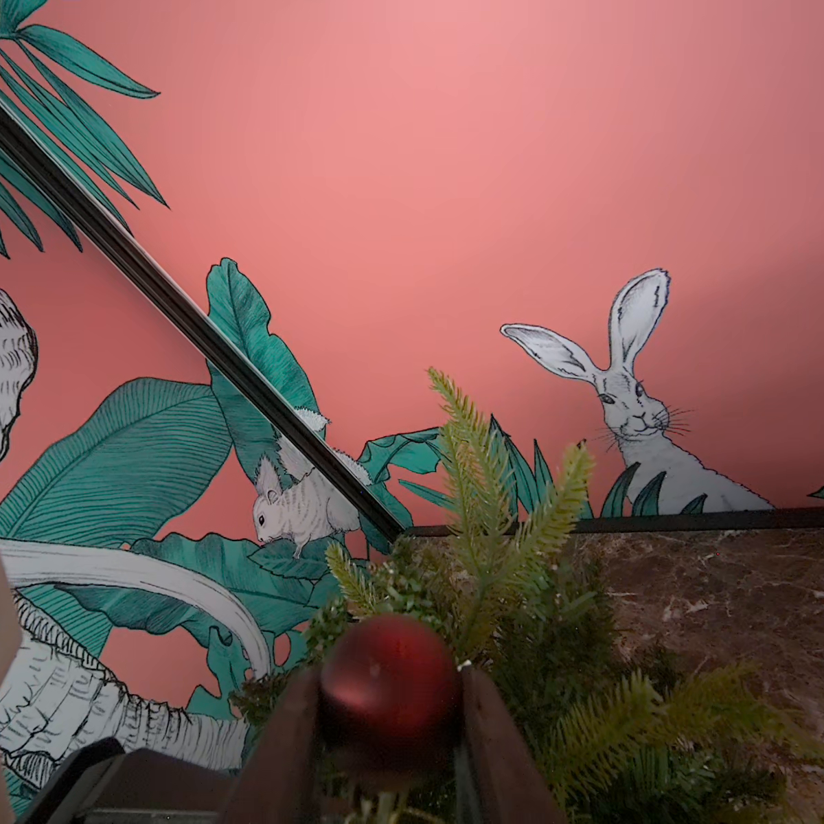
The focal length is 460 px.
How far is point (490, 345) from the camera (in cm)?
52.1
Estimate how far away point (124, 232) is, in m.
0.694
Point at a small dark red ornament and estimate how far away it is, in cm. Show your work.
Position in the image: (388, 679)
Edge pixels: (321, 702), (461, 702)
Size in the image = 461 - 321 = 140 px
Physical size ~ 2.5 cm
Distance = focal length * physical size / size in the image = 460 * 2.5 / 140 = 8.2 cm
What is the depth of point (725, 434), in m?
0.449
